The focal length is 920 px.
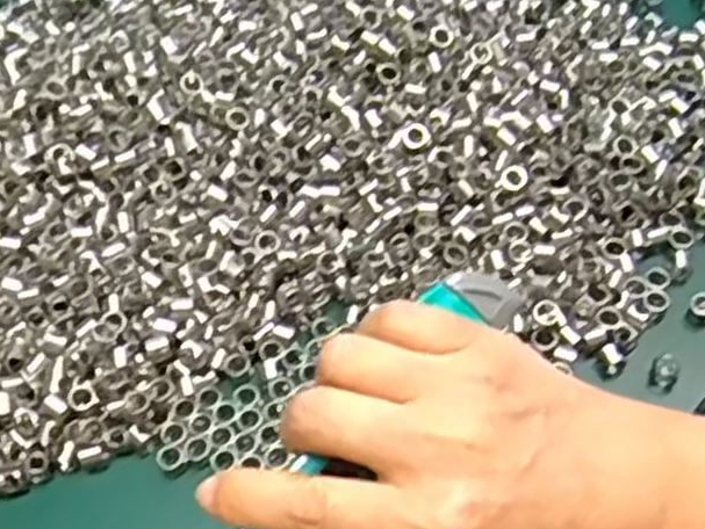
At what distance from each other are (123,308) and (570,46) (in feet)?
0.793

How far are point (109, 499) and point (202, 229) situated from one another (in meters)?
0.116

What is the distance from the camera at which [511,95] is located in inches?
16.41

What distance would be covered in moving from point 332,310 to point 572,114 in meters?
0.141

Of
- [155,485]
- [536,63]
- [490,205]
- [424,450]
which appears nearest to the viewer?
[424,450]

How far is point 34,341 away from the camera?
37.1cm

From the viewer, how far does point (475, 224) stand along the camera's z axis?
38.4 centimetres

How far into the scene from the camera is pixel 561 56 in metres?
0.442

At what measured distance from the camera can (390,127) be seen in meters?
0.416

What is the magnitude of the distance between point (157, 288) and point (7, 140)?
3.84 inches

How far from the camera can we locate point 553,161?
39.9 cm

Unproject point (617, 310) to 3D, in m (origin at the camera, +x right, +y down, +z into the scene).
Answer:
(0.105, 0.018, 0.362)

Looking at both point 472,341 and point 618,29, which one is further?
point 618,29

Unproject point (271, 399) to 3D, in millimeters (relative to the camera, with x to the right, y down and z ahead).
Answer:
(-31, 53, 356)

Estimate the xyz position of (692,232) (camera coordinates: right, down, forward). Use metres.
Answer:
(0.143, -0.013, 0.386)

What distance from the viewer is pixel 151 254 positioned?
1.276 feet

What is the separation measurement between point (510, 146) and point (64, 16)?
0.802 ft

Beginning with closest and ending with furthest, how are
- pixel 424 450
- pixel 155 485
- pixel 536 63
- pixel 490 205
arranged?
pixel 424 450
pixel 155 485
pixel 490 205
pixel 536 63

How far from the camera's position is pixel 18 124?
0.419 meters

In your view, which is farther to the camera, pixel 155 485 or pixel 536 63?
pixel 536 63

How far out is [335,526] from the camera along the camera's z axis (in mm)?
254

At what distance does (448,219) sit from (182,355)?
123mm
